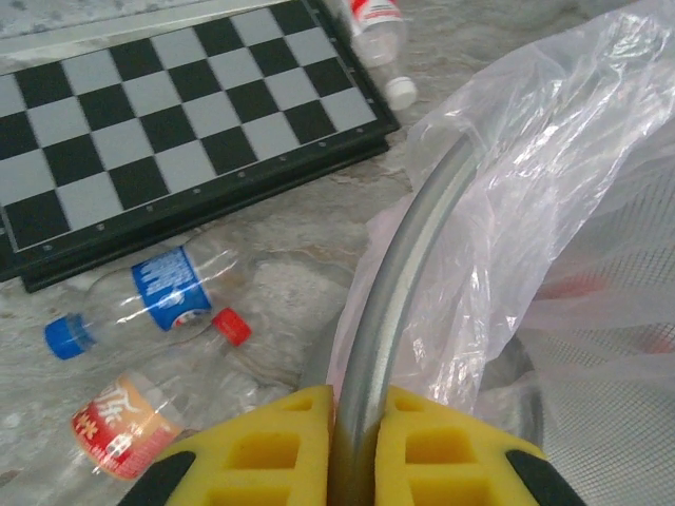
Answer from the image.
Could you check if the blue-labelled bottle at pixel (159, 288) is closer to the camera than 520 mm? Write 1 for yes and 0 for no.
Answer:
1
For the checkerboard at pixel (159, 117) and the surface at (37, 481), whose distance to the camera is larger? Reply in plain English.
Answer:
I think the checkerboard at pixel (159, 117).
Which is closest to the camera between the surface at (34, 105) and the surface at (535, 27)? Reply in plain English.
Answer:
The surface at (34, 105) is closest.
Between the surface at (19, 288) and the surface at (249, 30), which is nearer the lens? Reply in plain English.
Answer:
The surface at (19, 288), it seems.
